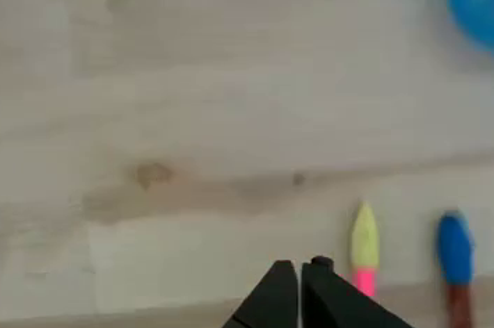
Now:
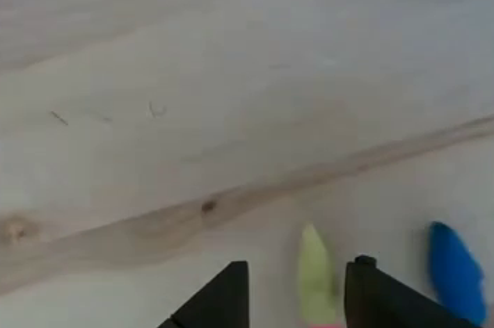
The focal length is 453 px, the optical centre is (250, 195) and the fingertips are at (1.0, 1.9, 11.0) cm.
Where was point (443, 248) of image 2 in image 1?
[448, 233]
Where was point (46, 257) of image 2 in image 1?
[174, 198]
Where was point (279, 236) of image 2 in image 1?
[342, 207]
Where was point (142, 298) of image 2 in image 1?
[237, 239]
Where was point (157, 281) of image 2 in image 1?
[253, 229]
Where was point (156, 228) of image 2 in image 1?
[258, 189]
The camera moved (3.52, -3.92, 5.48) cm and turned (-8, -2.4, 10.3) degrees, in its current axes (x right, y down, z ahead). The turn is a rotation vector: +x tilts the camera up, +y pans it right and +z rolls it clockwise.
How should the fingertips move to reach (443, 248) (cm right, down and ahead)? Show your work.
In image 1: (448, 233)
Lens distortion: small
With the camera's turn undone = (448, 233) rotated by (8, 2.4, -10.3) degrees = (470, 131)
Disparity in y = 131 - 248 = -117 px
Pixels from centre = 131 - 195 = -64 px
Depth = (focal length * move down - pixels from centre * move ahead) / disparity = (453 * (-3.92) - (-64) * 5.48) / (-117) = (-1775.76 - (-350.72)) / (-117) = -1425.04 / (-117) = 12.2 cm
Right of the camera = (x - centre x) * depth / focal length = (443 - 250) * 12.2 / 453 = 5.2 cm
Down from the camera = (y - centre y) * depth / focal length = (248 - 195) * 12.2 / 453 = 1.4 cm
Offset = (right, down, depth) - fingertips = (5.2, 1.4, 12.2) - (1.0, 1.9, 11.0) = (4.2, -0.5, 1.2) cm
Would the fingertips close on that exact spot? maybe
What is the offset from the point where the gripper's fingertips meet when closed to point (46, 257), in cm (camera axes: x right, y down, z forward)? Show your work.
In image 1: (174, 198)
Lens distortion: small
With the camera's turn undone = (174, 198) rotated by (8, 2.4, -10.3) degrees = (189, 147)
Disparity in x = 189 - 46 = 143 px
Pixels from centre = 189 - 250 = -61 px
Depth = (focal length * move right - pixels from centre * move ahead) / disparity = (453 * 3.52 - (-61) * 5.48) / 143 = (1594.56 - (-334.28)) / 143 = 1928.84 / 143 = 13.5 cm
Right of the camera = (x - centre x) * depth / focal length = (46 - 250) * 13.5 / 453 = -6.1 cm
Down from the camera = (y - centre y) * depth / focal length = (257 - 195) * 13.5 / 453 = 1.8 cm
Offset = (right, down, depth) - fingertips = (-6.1, 1.8, 13.5) - (1.0, 1.9, 11.0) = (-7.1, -0.1, 2.5) cm
Would the fingertips close on that exact spot? no
